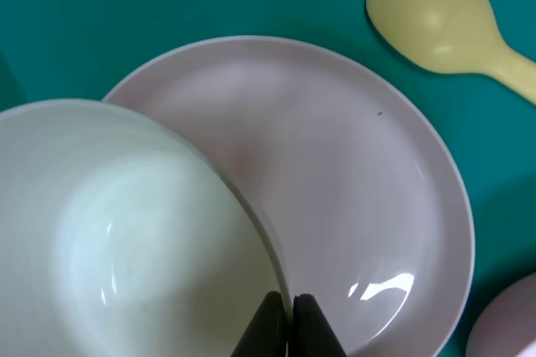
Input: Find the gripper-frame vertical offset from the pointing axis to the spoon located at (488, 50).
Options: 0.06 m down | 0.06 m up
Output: 0.06 m up
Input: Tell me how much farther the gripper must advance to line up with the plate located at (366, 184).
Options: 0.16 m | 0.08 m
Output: 0.08 m
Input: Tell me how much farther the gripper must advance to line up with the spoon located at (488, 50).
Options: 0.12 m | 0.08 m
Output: 0.08 m
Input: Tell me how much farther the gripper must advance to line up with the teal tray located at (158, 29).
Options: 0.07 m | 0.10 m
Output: 0.10 m
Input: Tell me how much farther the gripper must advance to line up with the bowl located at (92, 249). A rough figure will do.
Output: 0.03 m
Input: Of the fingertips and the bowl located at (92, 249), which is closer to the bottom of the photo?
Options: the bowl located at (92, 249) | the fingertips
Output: the fingertips
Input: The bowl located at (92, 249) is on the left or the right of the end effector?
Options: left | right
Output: left
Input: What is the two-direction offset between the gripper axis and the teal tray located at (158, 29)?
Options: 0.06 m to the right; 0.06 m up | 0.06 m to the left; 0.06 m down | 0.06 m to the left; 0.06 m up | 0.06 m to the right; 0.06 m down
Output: 0.06 m to the left; 0.06 m up
